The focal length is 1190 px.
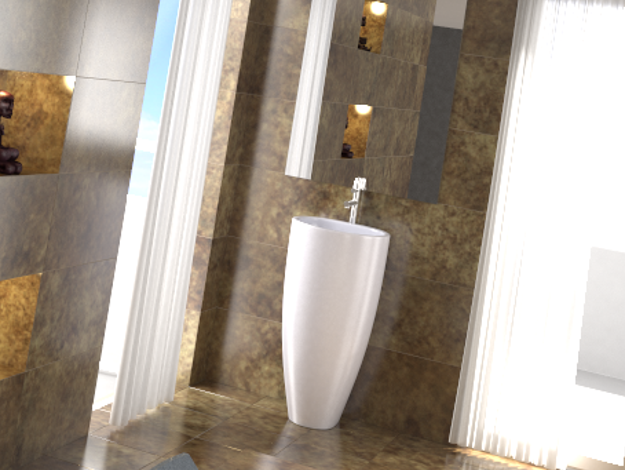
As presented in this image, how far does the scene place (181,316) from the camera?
555cm

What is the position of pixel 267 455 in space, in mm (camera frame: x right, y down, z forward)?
(-175, 811, 4783)

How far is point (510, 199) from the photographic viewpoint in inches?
220

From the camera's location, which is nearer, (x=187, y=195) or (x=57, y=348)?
(x=57, y=348)

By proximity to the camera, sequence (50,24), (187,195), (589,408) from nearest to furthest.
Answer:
(50,24) → (187,195) → (589,408)

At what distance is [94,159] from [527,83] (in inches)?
82.7

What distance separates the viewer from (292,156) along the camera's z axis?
5.93 metres

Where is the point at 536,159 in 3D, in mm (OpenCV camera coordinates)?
(1019, -351, 5537)

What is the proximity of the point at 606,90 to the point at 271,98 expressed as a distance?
5.29ft

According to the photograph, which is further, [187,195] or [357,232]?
[357,232]

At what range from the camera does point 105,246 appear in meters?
4.81

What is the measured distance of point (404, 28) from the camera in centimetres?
571

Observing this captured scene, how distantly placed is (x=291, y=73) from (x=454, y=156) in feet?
2.98

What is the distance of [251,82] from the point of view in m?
5.96

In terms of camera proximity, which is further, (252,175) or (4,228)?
(252,175)

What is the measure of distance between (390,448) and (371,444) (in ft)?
0.28

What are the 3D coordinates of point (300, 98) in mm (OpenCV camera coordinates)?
(-56, -669, 5896)

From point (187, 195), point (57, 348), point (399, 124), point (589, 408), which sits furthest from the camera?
point (589, 408)

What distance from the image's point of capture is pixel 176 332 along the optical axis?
5.55 meters

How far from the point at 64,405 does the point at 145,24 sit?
1.51 meters

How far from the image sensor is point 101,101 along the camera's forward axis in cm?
451

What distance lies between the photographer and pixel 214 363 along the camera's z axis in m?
6.15

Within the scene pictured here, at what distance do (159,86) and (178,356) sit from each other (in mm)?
1293
